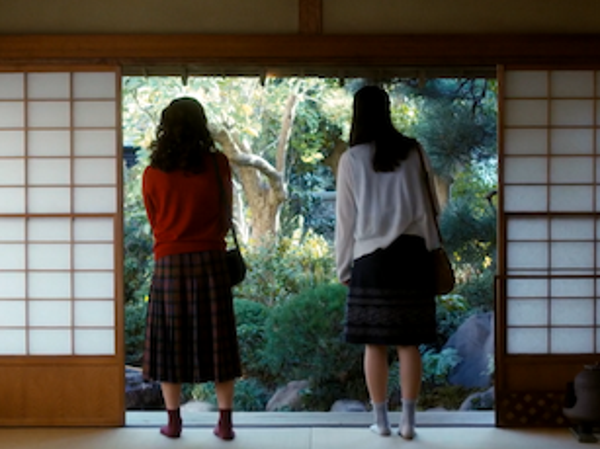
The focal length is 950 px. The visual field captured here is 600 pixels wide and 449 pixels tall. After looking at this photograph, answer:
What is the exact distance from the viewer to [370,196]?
13.8 ft

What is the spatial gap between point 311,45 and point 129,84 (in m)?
3.99

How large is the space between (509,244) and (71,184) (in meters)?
2.21

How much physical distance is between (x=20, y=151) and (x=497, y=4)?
8.15ft

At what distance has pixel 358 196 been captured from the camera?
4.24 metres

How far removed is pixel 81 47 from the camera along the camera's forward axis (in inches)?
183

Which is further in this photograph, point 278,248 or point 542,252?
point 278,248

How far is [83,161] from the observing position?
478cm

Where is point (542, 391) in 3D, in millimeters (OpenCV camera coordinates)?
(1195, 823, 4715)

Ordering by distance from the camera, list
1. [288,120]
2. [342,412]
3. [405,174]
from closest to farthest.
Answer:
[405,174] → [342,412] → [288,120]

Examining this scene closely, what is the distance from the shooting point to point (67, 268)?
15.8ft

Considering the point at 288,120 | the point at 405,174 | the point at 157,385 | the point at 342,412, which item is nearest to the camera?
the point at 405,174

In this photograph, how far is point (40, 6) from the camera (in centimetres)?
465

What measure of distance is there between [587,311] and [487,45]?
4.68ft

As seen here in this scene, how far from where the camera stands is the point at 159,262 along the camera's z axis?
4351 millimetres

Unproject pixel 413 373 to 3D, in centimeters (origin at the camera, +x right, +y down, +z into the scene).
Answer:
(51, 67, 429)

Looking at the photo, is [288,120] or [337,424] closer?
[337,424]

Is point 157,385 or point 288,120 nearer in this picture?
point 157,385

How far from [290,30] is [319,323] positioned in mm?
2600

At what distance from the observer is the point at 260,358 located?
7.20 metres

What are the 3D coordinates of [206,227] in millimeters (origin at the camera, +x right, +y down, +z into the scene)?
(-421, 13, 4294)

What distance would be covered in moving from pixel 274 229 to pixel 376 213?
4.14 metres

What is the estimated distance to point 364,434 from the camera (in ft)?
14.5
